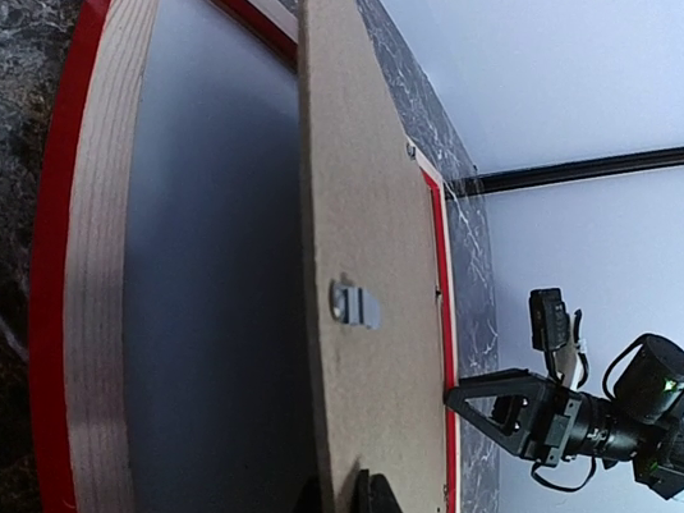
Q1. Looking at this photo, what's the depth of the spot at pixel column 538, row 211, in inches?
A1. 33.5

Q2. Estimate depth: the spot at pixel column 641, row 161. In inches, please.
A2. 29.3

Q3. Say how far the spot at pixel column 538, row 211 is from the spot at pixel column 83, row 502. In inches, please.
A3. 36.2

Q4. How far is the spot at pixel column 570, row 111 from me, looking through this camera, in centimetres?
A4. 62.9

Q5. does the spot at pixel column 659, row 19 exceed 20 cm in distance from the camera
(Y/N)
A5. Y

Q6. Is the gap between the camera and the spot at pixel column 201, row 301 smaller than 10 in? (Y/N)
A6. Y

